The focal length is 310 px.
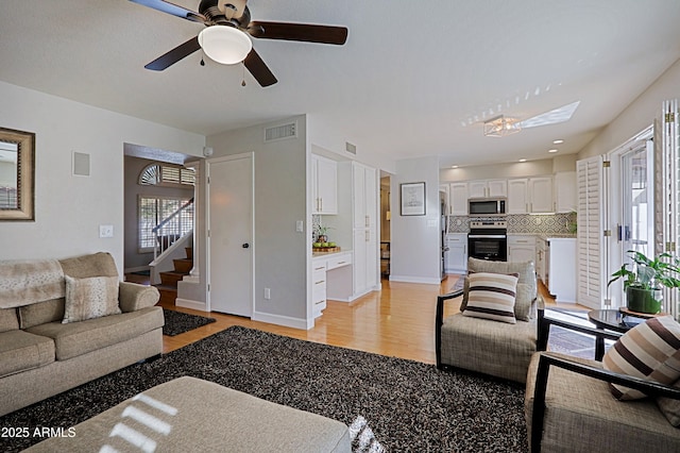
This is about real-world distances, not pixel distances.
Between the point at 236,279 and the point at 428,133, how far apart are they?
342cm

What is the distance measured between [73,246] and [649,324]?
4508 mm

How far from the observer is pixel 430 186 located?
6289mm

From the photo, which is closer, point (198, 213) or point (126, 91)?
point (126, 91)

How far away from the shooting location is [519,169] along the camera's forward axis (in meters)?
6.97

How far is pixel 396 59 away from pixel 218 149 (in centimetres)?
298

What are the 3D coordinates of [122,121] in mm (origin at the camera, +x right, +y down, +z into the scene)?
(-2497, -1203, 3609)

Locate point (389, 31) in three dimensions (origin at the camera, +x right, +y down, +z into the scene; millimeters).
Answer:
(324, -1277, 2057)

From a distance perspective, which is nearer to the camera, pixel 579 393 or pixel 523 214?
pixel 579 393

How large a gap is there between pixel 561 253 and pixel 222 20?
5548 millimetres

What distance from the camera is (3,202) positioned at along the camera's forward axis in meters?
2.75

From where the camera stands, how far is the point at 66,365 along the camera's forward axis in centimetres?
227

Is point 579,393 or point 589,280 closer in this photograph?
point 579,393

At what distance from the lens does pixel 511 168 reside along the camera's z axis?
704 centimetres

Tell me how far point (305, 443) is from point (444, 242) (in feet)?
20.3

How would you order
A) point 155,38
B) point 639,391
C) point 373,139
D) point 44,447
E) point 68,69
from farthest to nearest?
point 373,139
point 68,69
point 155,38
point 639,391
point 44,447

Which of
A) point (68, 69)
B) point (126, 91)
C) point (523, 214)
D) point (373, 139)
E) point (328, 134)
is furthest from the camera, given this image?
point (523, 214)

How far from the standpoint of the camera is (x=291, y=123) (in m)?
3.78

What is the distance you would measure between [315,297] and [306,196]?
4.18ft

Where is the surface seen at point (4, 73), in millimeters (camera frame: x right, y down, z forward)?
(-2760, -1256, 2586)

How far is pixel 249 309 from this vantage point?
4156mm

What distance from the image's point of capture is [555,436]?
4.53 feet

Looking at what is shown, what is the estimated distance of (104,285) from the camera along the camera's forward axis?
277 cm
